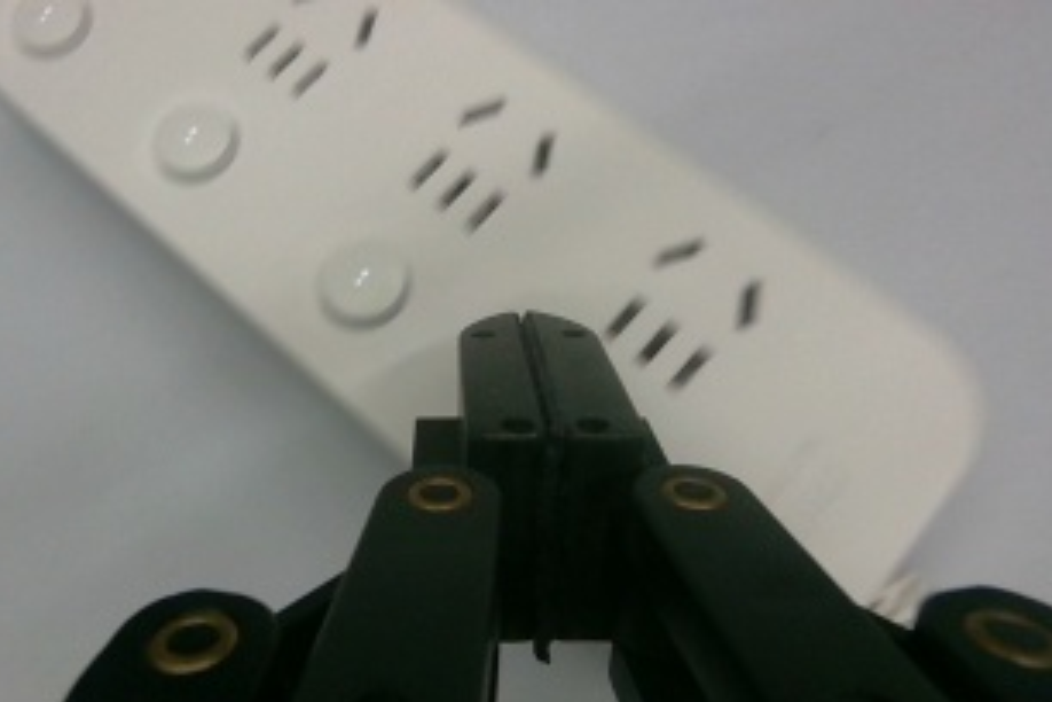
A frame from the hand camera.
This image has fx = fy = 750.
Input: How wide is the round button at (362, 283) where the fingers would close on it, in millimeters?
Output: 15
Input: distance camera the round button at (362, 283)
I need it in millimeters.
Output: 125
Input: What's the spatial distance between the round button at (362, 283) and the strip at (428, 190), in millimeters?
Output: 21
